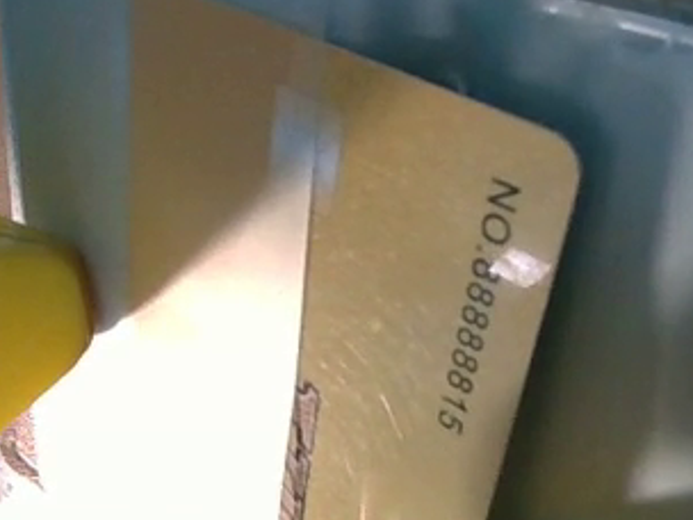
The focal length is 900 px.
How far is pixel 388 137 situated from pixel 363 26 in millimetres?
11

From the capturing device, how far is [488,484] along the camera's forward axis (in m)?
0.088

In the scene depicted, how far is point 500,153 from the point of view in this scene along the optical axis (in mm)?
76

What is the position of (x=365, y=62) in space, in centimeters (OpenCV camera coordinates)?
(0.2, -1.8, 8.3)

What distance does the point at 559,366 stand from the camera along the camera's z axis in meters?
0.082

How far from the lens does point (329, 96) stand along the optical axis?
87 mm

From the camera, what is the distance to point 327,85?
0.087 metres

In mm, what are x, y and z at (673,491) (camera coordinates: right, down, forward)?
(29, 20, 78)

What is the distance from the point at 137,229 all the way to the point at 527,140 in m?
0.058

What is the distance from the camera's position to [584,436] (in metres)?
0.083

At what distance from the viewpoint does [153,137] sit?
10.7 centimetres

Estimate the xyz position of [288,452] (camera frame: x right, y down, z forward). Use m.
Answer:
(-0.007, 0.023, 0.107)

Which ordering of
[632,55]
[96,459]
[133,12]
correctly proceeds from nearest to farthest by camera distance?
[632,55] < [133,12] < [96,459]

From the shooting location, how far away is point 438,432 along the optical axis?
0.090 meters

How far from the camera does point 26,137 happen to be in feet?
0.421

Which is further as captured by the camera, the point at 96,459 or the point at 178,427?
the point at 96,459

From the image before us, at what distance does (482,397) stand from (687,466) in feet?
0.063

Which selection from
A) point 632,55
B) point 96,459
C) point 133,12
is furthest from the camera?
point 96,459

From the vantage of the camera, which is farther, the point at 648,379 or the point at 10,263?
the point at 10,263
